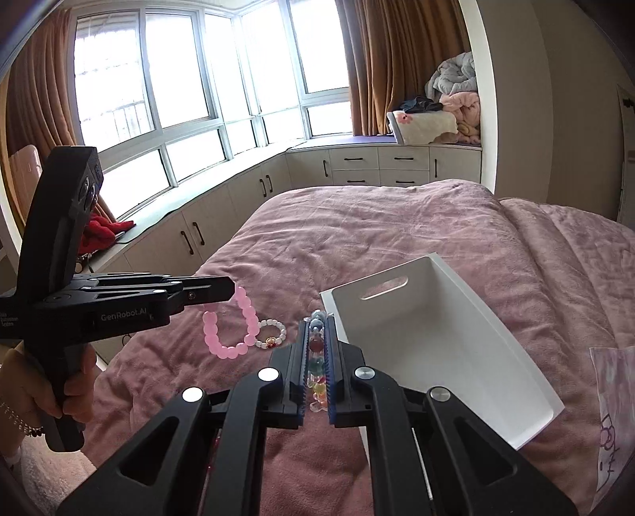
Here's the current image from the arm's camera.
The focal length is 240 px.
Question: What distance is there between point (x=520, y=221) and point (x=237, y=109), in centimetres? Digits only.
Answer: 250.3

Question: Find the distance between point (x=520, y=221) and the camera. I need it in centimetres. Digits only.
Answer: 52.0

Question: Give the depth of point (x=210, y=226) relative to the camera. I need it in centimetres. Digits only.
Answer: 117.2

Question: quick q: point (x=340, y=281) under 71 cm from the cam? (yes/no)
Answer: Yes

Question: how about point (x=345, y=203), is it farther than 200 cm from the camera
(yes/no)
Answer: No

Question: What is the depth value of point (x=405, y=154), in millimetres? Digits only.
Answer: 1441

